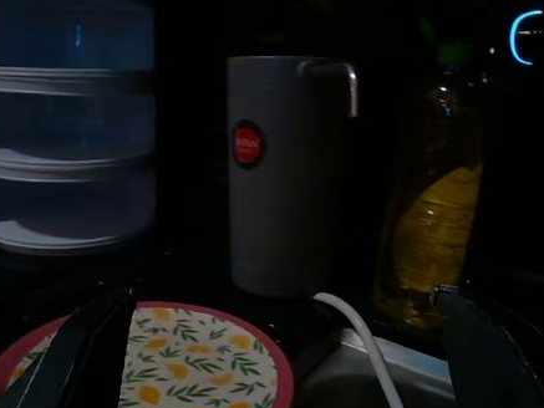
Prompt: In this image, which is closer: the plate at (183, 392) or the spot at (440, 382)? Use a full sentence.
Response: Of the plate at (183, 392) and the spot at (440, 382), nearest the camera position is the plate at (183, 392).

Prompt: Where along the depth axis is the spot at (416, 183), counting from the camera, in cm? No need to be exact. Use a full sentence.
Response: The distance between the lens and the spot at (416, 183) is 48 cm.

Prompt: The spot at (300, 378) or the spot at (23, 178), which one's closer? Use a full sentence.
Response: Between the spot at (300, 378) and the spot at (23, 178), the nearer to the camera turns out to be the spot at (300, 378).

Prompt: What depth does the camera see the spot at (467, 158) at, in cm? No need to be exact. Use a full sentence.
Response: The spot at (467, 158) has a depth from the camera of 45 cm.

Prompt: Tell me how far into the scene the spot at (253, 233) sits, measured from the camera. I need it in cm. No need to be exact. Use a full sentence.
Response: From the viewpoint of this photo, the spot at (253, 233) is 50 cm away.

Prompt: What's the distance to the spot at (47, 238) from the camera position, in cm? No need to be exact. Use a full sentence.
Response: The range from the camera to the spot at (47, 238) is 58 cm.

